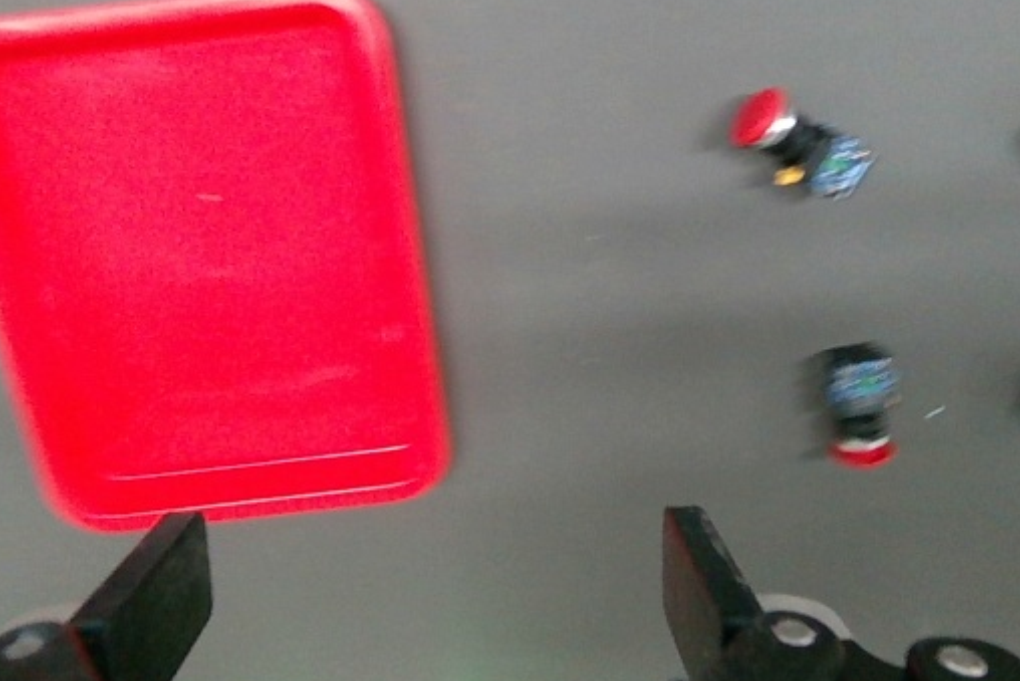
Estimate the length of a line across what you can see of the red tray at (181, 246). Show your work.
True size ≈ 33.5 cm
Edges: (144, 3), (219, 518)
Apparent size = √((219 − 144)² + (518 − 3)²) = 520 px
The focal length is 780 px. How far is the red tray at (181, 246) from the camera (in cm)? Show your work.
Distance = focal length × true size / apparent size = 780 × 33.5 / 520 = 50.2 cm
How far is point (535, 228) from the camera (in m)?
0.499
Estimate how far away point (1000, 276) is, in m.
0.521
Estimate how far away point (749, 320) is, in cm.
52.4
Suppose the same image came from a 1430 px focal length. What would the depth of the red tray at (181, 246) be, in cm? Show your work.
Distance = focal length × true size / apparent size = 1430 × 33.5 / 520 = 92.1 cm
